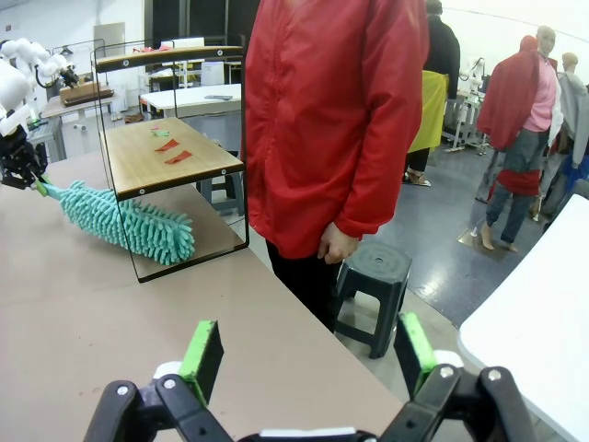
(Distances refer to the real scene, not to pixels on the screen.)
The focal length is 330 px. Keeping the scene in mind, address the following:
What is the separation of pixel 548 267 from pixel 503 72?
69.17 inches

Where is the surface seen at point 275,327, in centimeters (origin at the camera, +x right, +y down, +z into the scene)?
(-2.7, 13.3, 44.5)

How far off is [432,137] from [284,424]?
2.918 m

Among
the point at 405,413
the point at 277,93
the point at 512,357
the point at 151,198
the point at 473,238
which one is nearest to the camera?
the point at 405,413

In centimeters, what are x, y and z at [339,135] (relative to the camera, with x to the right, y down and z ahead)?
(8.4, -18.1, 61.0)

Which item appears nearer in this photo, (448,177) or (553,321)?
(553,321)

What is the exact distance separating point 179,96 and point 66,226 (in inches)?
63.35

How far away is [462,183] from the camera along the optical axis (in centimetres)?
322.9

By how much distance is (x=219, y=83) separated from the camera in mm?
4689

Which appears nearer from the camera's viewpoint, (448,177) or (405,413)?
(405,413)

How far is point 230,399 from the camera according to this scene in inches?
13.56

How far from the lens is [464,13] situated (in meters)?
4.460

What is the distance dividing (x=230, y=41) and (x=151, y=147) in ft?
22.035

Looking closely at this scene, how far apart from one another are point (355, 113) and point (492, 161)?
2.752 meters

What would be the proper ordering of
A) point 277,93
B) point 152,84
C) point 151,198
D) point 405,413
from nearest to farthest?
1. point 405,413
2. point 277,93
3. point 151,198
4. point 152,84

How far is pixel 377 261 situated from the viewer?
1.331 m

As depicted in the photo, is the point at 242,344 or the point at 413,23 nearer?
the point at 242,344

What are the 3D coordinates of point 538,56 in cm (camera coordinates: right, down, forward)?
(157.1, -112.4, 149.9)

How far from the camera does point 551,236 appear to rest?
0.702 metres

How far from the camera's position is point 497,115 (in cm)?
180.6

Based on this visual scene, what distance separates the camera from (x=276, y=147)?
68.8cm

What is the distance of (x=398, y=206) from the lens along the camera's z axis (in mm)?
2651

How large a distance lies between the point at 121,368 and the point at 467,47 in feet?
21.119
